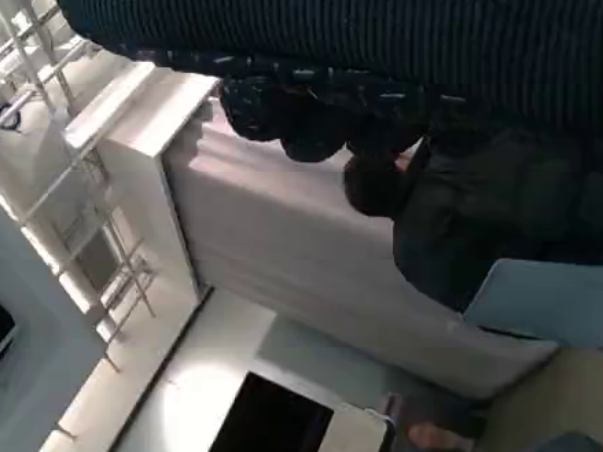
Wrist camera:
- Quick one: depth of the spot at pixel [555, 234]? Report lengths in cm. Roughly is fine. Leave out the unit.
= 106
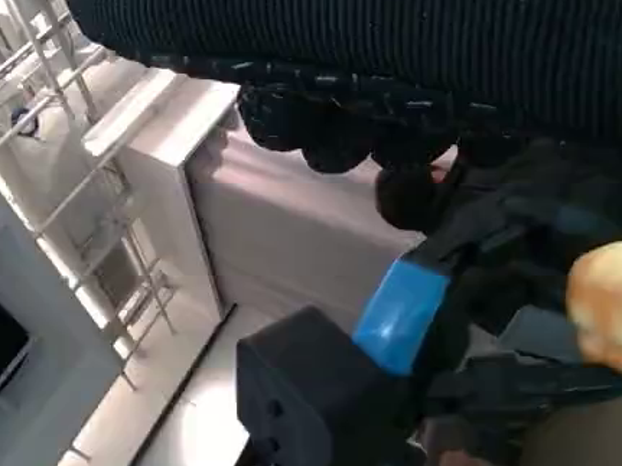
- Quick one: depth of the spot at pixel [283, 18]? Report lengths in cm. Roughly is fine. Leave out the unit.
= 7
